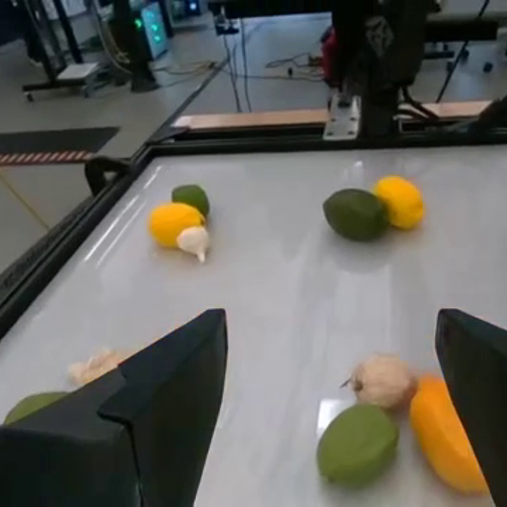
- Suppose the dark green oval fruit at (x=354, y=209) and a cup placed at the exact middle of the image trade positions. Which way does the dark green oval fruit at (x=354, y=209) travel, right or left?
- left
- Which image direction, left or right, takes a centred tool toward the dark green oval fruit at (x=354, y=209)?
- right
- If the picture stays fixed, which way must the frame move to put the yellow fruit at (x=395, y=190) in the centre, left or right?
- right
